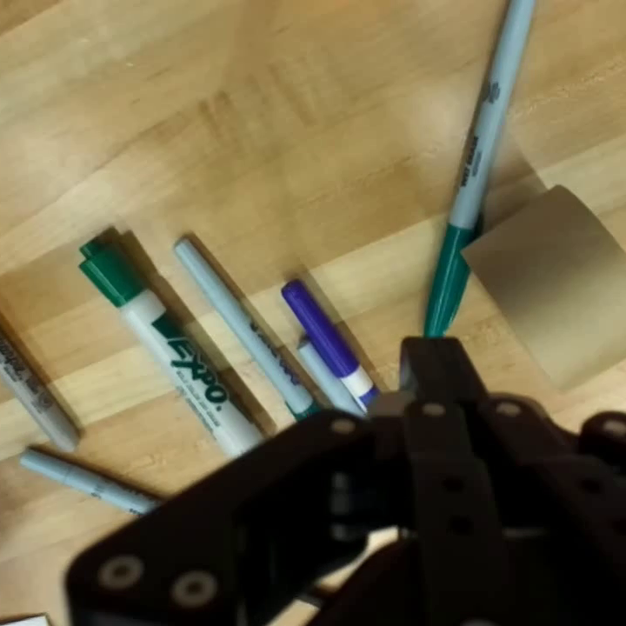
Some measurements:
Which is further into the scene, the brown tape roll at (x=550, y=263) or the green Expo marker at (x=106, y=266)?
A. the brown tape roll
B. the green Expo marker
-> B. the green Expo marker
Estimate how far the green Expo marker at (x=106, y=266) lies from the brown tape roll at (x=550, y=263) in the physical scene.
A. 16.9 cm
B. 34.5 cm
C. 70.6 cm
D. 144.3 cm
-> A. 16.9 cm
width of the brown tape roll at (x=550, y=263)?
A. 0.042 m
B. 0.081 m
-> A. 0.042 m
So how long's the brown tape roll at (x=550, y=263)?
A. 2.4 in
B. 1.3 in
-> A. 2.4 in
